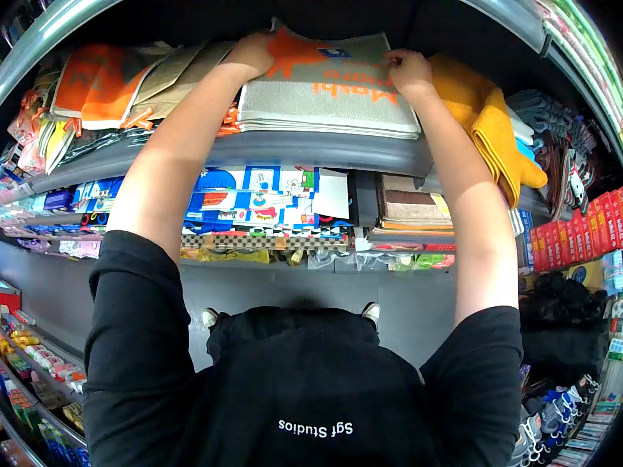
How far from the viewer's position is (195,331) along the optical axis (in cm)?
124.2

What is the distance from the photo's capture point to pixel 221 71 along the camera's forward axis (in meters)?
0.22

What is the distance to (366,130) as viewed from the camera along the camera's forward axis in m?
0.30

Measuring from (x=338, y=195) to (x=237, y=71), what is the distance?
0.36 metres

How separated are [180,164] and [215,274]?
1.16 m

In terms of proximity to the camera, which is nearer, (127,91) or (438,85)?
(127,91)

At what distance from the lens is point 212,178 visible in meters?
0.41

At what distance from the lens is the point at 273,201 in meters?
0.52

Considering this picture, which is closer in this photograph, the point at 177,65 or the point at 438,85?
the point at 177,65

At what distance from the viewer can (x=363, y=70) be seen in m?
0.33

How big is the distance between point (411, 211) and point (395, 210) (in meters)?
0.05

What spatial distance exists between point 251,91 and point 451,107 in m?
0.33

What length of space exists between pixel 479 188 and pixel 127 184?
1.168 ft

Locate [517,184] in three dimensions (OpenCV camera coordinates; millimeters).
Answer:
(359, -88, 294)

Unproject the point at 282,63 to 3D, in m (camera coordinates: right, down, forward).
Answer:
(-0.043, -0.282, 0.320)

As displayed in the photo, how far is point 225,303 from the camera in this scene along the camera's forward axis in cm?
130.5

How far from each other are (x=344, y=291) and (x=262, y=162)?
102.7cm

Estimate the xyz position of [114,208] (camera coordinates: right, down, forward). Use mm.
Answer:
(-175, -24, 159)

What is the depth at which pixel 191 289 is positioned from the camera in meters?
1.21

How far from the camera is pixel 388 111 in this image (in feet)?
1.01
